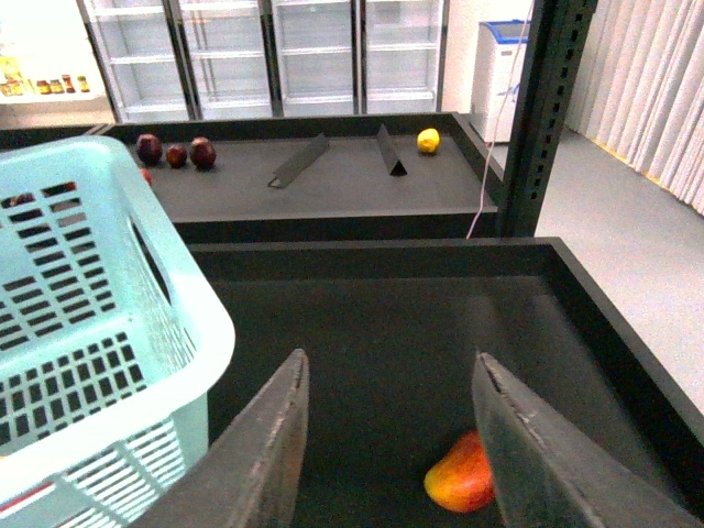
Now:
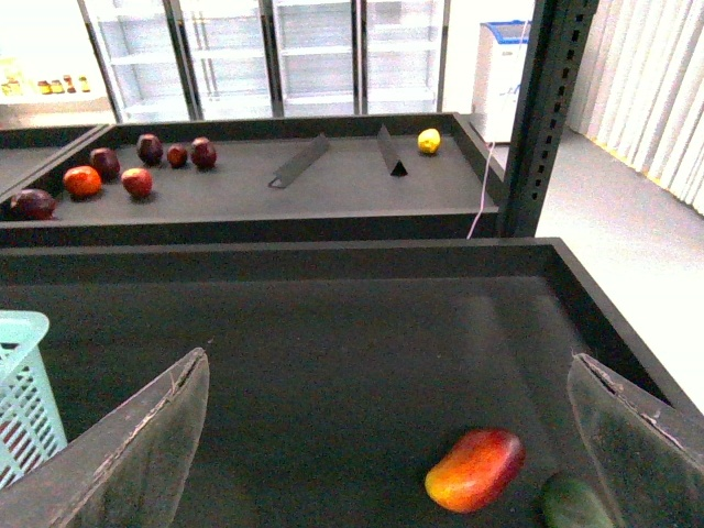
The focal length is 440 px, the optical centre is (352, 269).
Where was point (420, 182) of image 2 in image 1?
[420, 181]
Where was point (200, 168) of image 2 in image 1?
[200, 168]
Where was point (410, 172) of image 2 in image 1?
[410, 171]
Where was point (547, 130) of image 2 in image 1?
[546, 129]
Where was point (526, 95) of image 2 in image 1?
[525, 94]
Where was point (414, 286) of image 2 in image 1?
[414, 286]
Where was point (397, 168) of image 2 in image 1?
[397, 168]
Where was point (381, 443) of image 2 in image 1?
[381, 444]
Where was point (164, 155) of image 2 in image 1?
[163, 155]
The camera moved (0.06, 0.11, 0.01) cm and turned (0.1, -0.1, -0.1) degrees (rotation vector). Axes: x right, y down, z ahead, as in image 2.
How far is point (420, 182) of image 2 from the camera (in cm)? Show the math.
Same point in image 1: (420, 181)
Lens distortion: small
Without the rotation = (420, 181) rotated by (-0.1, 0.1, 0.1) degrees = (421, 182)
Parallax in x = 421 - 420 = 1 px, too small to triangulate
Depth ~ 118.4 cm
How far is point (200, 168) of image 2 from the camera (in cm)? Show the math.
Same point in image 1: (200, 168)
Lens distortion: small
Without the rotation = (200, 168) rotated by (-0.1, 0.1, 0.1) degrees = (201, 169)
Parallax in x = 201 - 200 = 1 px, too small to triangulate
Depth ~ 130.8 cm
